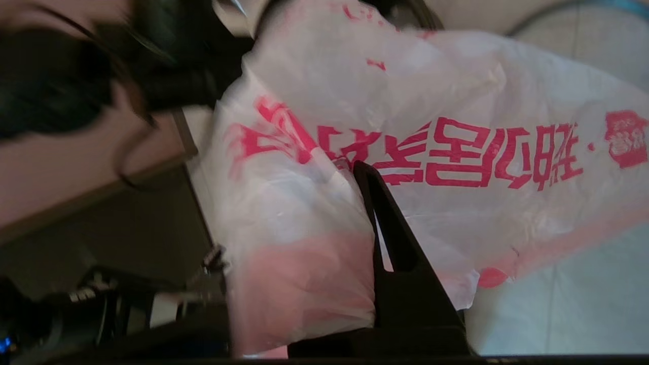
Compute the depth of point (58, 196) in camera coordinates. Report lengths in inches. Approx. 26.8 inches
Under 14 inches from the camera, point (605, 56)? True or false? False
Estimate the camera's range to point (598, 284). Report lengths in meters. Approx. 0.633 meters
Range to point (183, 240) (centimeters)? Approx. 109.3 centimeters
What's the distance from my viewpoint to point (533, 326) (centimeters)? Approx. 72.9 centimeters
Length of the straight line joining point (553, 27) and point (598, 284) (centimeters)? Approx. 49.1 centimeters
